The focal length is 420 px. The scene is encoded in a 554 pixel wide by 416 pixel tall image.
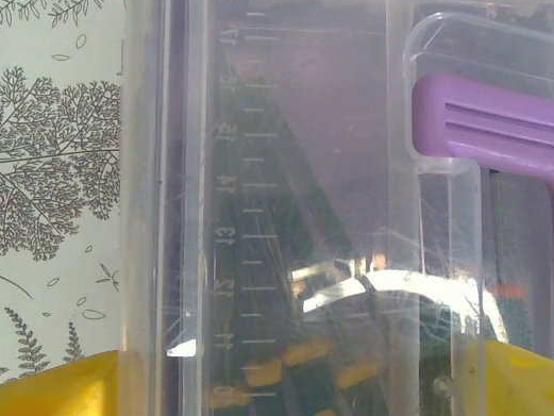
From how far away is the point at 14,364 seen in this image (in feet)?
0.623

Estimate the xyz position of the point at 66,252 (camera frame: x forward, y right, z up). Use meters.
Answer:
(0.196, -0.098, -0.021)

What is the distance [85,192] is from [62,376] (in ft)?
0.441

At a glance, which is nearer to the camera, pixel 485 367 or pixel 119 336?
pixel 485 367

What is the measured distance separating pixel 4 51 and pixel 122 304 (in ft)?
0.429

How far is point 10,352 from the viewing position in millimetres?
190

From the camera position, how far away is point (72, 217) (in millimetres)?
198

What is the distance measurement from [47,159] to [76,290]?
0.063 metres

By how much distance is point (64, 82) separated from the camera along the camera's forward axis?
20.1 cm

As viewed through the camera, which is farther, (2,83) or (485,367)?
(2,83)

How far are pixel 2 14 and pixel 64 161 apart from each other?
0.245 ft

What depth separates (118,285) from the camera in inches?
7.80

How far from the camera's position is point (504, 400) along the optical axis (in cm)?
7.6

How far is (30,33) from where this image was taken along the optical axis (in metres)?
0.201

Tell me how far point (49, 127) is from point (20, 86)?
0.023 meters

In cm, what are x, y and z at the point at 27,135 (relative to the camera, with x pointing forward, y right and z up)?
(19.8, -11.7, 3.4)

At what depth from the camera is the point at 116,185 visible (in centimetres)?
20.1

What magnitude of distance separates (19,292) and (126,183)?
69 mm

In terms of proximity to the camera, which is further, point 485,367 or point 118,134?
point 118,134

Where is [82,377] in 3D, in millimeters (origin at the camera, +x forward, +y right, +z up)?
(79, -37, -32)

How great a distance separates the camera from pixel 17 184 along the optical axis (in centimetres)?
19.5
